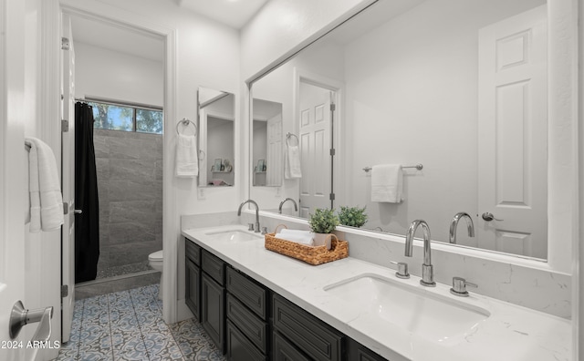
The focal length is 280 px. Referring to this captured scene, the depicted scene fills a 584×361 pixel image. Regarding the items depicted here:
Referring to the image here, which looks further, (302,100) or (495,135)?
(302,100)

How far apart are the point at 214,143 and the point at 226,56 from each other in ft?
2.80

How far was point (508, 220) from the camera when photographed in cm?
102

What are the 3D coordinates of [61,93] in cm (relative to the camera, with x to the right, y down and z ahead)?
(-163, -62, 194)

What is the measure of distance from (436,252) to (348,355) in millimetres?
579

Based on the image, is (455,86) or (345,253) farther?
(345,253)

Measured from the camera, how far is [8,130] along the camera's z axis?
0.54m

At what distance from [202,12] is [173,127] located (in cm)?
107

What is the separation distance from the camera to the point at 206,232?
7.39ft

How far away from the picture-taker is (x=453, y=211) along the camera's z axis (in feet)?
3.84

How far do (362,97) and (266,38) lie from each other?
1206mm

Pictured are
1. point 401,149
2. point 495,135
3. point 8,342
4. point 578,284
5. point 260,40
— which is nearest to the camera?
point 578,284

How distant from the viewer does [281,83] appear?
2.22 meters

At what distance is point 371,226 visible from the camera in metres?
1.50

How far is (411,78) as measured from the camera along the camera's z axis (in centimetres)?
132

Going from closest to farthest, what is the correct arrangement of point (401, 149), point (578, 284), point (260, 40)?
point (578, 284)
point (401, 149)
point (260, 40)

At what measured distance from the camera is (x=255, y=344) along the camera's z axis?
1.33m

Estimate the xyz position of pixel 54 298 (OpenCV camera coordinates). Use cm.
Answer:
(-164, 82, 190)

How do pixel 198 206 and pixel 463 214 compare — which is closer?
pixel 463 214

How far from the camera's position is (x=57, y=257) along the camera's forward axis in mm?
1931

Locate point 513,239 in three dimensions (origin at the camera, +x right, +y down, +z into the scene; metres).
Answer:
(0.80, 0.21, 1.00)

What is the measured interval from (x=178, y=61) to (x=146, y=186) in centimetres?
190

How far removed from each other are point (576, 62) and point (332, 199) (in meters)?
1.40
